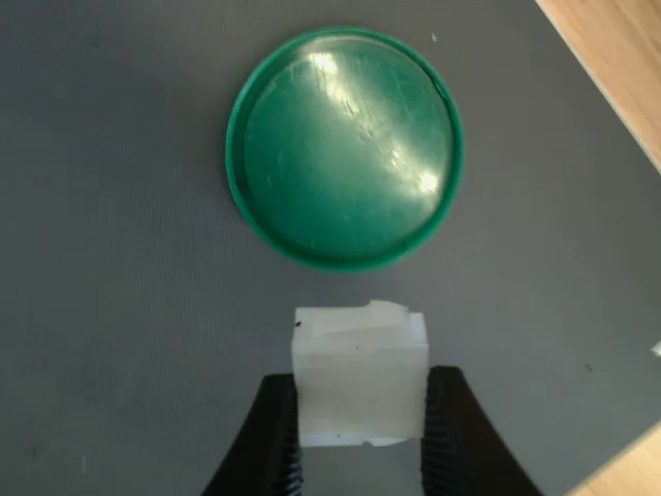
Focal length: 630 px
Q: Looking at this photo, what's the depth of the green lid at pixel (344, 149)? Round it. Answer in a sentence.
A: It's 9 in away.
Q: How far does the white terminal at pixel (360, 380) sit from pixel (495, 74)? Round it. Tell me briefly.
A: Best guess: 6 in.
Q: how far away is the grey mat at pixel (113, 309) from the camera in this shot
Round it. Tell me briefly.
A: Looks like 10 in.
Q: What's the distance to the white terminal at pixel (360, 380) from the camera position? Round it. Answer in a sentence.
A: The depth is 5 in.
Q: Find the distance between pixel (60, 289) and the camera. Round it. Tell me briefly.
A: Somewhere near 9 in.
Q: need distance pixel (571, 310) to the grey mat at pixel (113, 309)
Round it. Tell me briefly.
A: Close to 7 in.
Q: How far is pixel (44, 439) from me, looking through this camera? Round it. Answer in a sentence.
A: I'd estimate 10 in.
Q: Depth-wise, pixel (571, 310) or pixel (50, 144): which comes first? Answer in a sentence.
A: Pretty sure it's pixel (50, 144).
